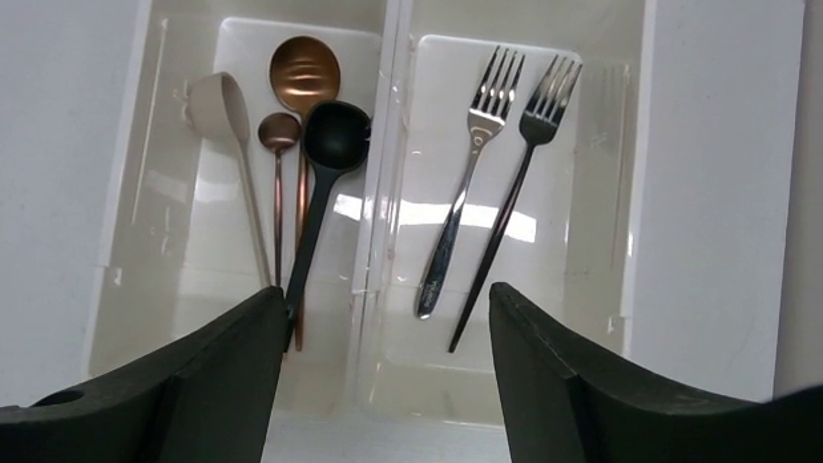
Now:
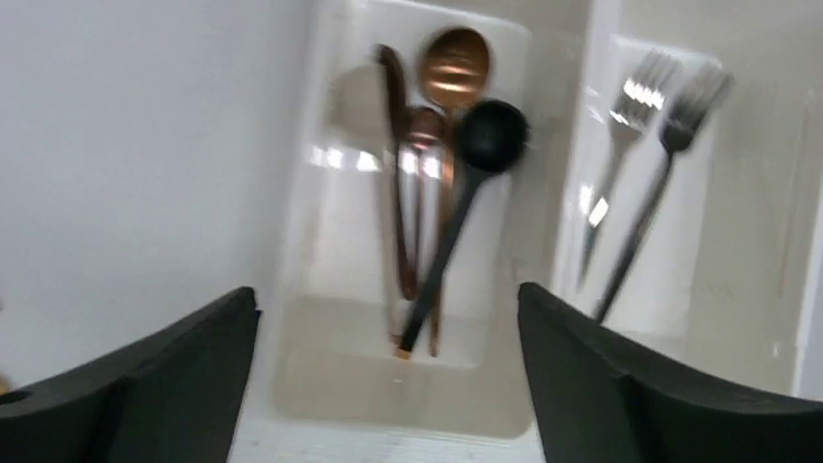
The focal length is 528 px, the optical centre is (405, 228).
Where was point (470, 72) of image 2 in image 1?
[319, 77]
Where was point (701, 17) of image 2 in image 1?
[531, 9]
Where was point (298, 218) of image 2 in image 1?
[116, 208]
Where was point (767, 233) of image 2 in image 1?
[606, 209]
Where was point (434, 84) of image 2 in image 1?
[286, 91]
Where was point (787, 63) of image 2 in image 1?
[614, 44]
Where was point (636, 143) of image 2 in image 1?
[493, 135]
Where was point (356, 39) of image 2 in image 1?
[219, 56]
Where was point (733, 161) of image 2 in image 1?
[587, 146]
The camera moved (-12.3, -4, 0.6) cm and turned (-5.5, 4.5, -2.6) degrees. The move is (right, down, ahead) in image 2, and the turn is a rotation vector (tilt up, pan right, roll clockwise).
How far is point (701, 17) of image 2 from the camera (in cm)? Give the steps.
In image 1: (531, 9)
Lens distortion: small
Without the rotation = (531, 9) rotated by (5.5, -4.5, 2.6) degrees = (504, -43)
Disparity in x = 504 - 701 = -197 px
Pixels from centre = 504 - 405 = 99 px
Depth = (focal length · move right - pixels from centre · move ahead) / disparity = (528 · (-12.3) - 99 · 0.6) / (-197) = (-6494.4 - 59.4) / (-197) = -6553.8 / (-197) = 33.3 cm
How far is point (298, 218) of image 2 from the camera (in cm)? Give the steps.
In image 1: (116, 208)
Lens distortion: small
Without the rotation = (116, 208) rotated by (5.5, -4.5, 2.6) degrees = (59, 140)
Disparity in x = 59 - 298 = -239 px
Pixels from centre = 59 - 405 = -346 px
Depth = (focal length · move right - pixels from centre · move ahead) / disparity = (528 · (-12.3) - (-346) · 0.6) / (-239) = (-6494.4 - (-207.6)) / (-239) = -6286.8 / (-239) = 26.3 cm
